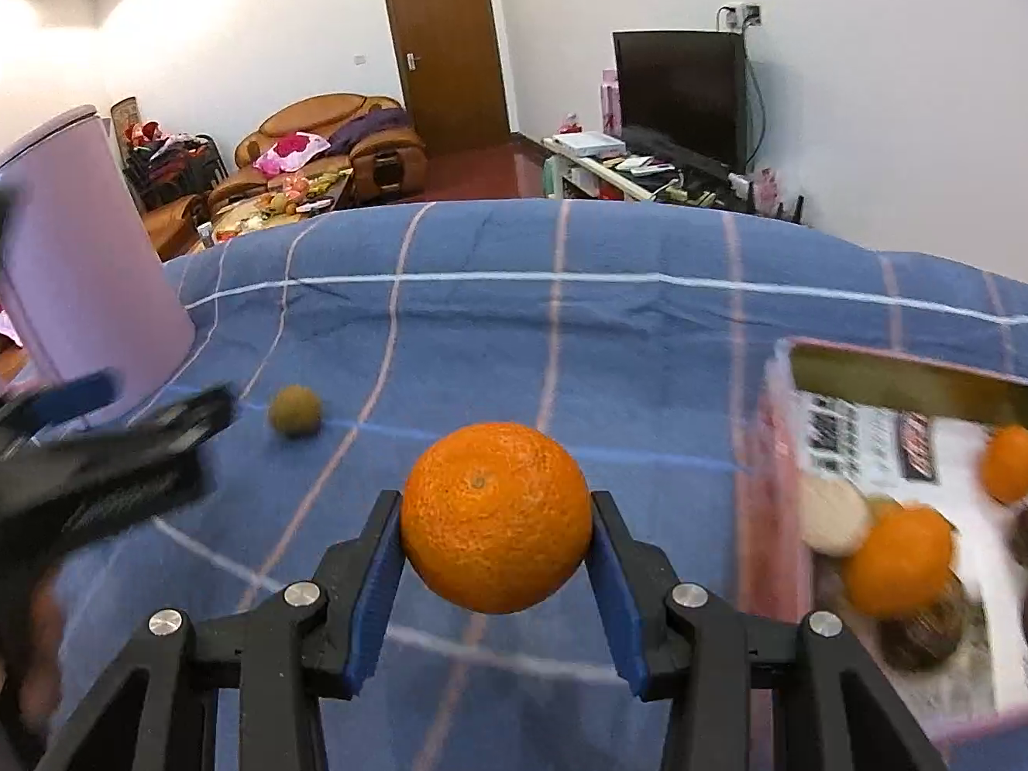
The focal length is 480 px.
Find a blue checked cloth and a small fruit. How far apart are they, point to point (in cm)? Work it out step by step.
Blue checked cloth: at (641, 342), depth ≈ 21.4 cm
Small fruit: at (293, 410), depth ≈ 22.0 cm
Gap across the image ≈ 17.0 cm
Depth gap = 22.0 − 21.4 = 0.6 cm
Total distance = √(gap across the image² + depth gap²) = √(17.0² + 0.6²) = 17.0 cm
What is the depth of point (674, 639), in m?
0.067
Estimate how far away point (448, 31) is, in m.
3.274
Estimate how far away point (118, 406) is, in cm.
26.7
